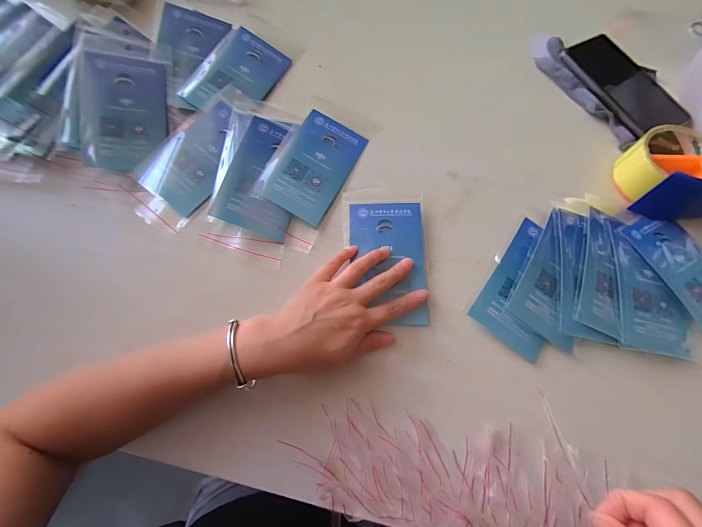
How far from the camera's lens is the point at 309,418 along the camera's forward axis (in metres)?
0.293

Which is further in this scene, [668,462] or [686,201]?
[686,201]

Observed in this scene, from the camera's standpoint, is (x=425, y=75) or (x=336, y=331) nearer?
(x=336, y=331)

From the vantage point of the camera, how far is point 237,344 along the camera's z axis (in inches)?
10.10

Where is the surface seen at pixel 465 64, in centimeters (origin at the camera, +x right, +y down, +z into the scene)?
(20.8, -36.0, 55.6)

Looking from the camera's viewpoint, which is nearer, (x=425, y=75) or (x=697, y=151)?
(x=697, y=151)

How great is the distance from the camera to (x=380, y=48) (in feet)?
1.710

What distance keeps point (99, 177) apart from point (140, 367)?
25.3 centimetres

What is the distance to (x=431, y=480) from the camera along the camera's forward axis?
27.5 centimetres

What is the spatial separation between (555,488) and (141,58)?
2.097 ft

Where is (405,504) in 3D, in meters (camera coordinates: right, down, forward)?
(0.048, 0.212, 0.270)

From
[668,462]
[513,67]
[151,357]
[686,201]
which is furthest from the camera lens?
[513,67]

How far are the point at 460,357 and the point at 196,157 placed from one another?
0.377 meters

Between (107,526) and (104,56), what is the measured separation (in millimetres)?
1167

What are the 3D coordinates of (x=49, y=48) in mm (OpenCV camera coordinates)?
(-376, -269, 384)

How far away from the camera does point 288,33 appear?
434 mm

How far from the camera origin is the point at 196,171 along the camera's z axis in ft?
1.197

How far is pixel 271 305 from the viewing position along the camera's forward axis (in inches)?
12.84

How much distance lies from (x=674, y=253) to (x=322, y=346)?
0.386m

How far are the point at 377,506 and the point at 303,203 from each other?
0.997 ft

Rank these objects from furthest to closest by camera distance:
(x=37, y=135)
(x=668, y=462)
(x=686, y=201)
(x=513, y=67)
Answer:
(x=513, y=67) → (x=37, y=135) → (x=686, y=201) → (x=668, y=462)

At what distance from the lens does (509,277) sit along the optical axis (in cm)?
31.9

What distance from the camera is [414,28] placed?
0.527 meters
